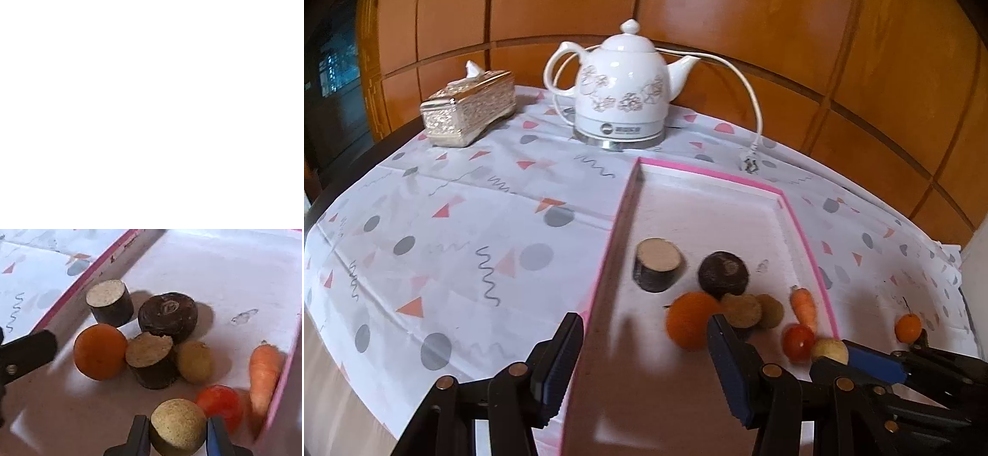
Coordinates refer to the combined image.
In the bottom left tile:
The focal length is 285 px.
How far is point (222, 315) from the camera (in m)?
0.225
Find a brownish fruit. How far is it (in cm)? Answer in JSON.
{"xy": [196, 361], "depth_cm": 17.8}
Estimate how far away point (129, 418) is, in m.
0.184
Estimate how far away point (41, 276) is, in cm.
32.5
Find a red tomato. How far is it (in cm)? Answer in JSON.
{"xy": [220, 401], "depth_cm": 15.6}
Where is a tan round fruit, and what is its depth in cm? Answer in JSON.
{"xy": [177, 428], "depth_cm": 11.1}
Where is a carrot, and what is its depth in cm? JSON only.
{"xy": [263, 374], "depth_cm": 16.8}
